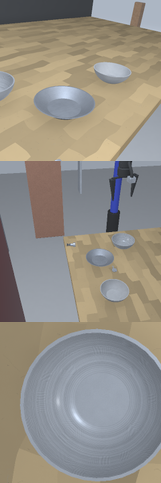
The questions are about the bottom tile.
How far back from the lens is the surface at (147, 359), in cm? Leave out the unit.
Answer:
37
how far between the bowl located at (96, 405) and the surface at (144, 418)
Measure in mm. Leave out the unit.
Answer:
48
